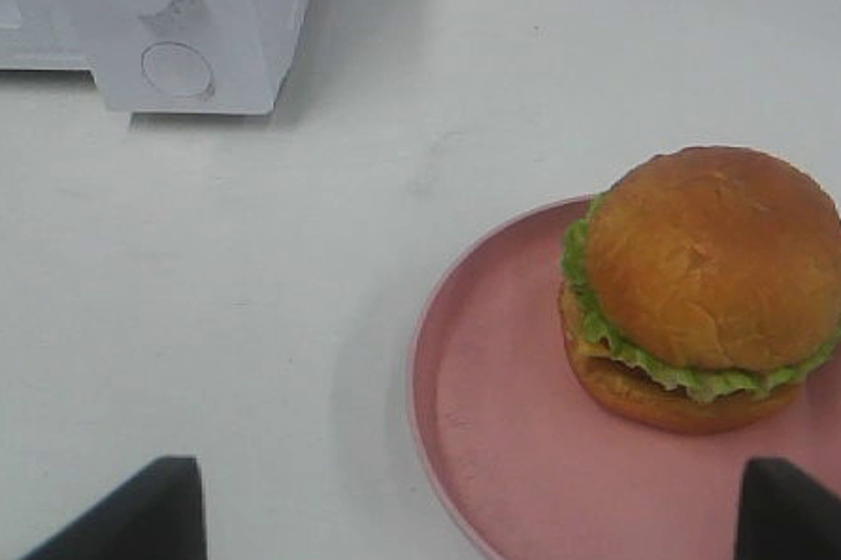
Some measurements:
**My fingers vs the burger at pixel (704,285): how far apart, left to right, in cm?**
Right 9 cm

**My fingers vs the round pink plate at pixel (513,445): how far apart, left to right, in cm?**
Right 2 cm

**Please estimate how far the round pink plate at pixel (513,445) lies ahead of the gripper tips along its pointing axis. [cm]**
24 cm

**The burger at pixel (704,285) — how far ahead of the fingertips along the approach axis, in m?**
0.21 m

